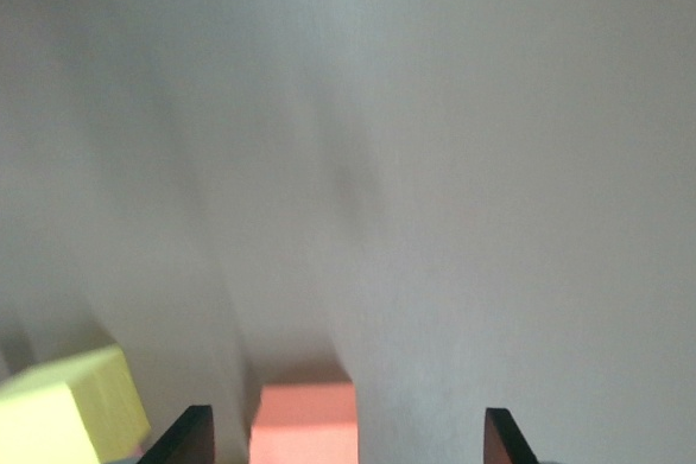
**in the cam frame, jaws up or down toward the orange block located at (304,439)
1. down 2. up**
1

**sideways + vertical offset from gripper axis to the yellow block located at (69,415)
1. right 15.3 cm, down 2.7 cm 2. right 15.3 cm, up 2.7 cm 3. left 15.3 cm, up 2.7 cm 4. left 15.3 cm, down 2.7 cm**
4

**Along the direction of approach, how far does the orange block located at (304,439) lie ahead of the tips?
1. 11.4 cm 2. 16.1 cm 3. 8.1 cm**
3

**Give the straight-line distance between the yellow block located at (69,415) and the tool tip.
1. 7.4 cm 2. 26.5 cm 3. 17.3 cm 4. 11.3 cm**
3

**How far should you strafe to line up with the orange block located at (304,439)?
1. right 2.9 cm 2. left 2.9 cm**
2

